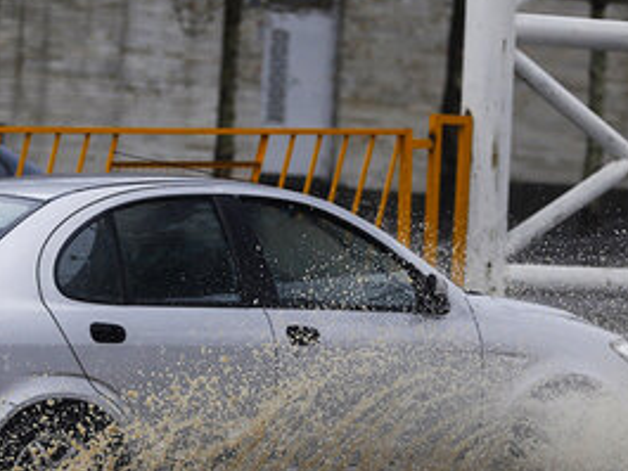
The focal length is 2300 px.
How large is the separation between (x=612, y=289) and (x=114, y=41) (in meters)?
25.9

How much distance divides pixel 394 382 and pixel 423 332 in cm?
28

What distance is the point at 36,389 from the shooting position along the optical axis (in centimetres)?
852

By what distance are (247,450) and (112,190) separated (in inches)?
46.9

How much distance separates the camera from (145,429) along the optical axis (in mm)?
8750

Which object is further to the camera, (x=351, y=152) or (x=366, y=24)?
(x=366, y=24)

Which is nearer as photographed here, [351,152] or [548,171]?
[351,152]

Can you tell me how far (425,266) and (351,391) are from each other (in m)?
0.79

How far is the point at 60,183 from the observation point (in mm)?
9404

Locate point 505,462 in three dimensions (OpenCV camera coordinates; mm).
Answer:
(819, 971, 9794)

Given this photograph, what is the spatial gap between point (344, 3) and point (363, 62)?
1.07 metres

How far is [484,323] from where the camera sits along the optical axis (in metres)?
9.79

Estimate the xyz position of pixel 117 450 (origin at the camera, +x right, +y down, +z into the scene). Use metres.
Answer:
(-0.74, 0.82, 8.65)

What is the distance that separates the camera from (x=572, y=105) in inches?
490

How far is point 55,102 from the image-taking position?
124ft

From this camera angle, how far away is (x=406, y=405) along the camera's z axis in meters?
9.43

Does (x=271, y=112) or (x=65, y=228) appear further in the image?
(x=271, y=112)

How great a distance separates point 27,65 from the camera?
37.1m

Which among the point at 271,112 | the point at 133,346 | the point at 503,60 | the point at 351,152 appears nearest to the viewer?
the point at 133,346

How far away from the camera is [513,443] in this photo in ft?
32.2

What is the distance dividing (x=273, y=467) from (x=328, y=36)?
31.0m

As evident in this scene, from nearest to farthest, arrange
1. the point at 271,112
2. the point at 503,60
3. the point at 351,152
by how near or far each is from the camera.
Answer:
the point at 503,60 < the point at 351,152 < the point at 271,112

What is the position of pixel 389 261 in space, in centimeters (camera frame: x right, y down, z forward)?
(32, 11, 977)
